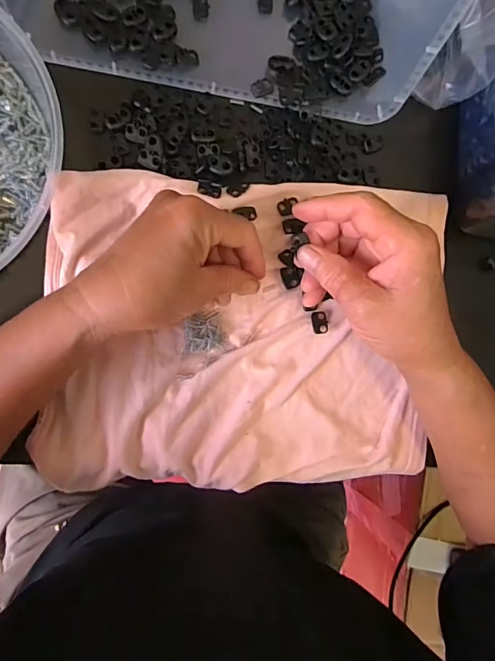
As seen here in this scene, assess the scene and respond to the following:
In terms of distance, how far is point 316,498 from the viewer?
1.725 feet

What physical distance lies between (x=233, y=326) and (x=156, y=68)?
0.207 meters

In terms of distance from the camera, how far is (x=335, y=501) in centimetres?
56.2

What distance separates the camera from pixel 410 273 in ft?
0.768

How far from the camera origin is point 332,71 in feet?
1.128

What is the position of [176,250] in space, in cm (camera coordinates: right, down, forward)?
(-3.8, -4.3, 22.7)

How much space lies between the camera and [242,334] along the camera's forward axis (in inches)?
12.83

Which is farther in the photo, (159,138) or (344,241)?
(159,138)

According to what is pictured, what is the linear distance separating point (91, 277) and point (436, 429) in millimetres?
250

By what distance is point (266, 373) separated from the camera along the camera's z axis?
32.6cm

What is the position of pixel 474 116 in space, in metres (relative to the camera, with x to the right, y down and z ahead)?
(0.188, -0.177, 0.350)

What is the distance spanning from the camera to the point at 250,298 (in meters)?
0.331

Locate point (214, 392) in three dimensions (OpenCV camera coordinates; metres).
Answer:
(-0.025, 0.047, 0.317)

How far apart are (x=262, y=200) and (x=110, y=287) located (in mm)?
157

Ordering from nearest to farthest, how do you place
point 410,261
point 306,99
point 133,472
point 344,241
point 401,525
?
point 410,261 → point 344,241 → point 133,472 → point 306,99 → point 401,525

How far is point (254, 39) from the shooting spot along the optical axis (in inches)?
13.47

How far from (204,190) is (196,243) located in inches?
4.09

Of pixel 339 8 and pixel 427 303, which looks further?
pixel 339 8

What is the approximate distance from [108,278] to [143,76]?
0.643 ft

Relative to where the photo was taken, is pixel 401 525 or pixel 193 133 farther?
pixel 401 525

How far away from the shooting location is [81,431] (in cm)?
29.7

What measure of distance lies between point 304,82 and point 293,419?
0.270 metres

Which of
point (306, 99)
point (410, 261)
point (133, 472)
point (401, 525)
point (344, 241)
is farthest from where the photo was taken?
point (401, 525)
